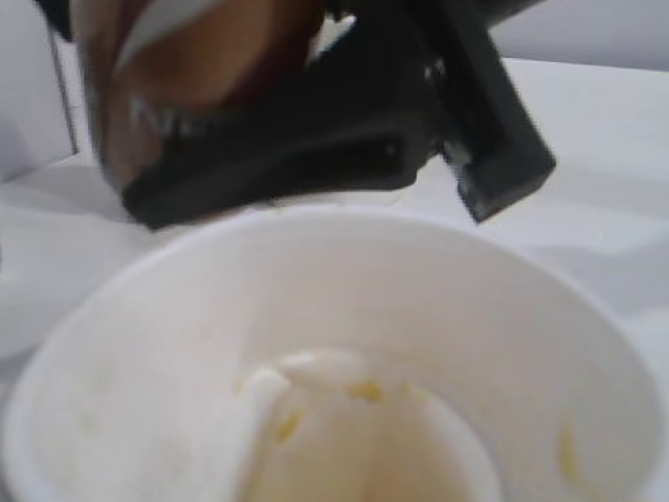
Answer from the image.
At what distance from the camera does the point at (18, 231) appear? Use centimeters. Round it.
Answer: 35 centimeters
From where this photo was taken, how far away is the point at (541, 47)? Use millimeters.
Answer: 661 millimeters
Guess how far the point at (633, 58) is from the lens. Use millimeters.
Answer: 618 millimeters
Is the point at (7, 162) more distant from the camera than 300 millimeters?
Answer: Yes
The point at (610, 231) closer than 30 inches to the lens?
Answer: Yes
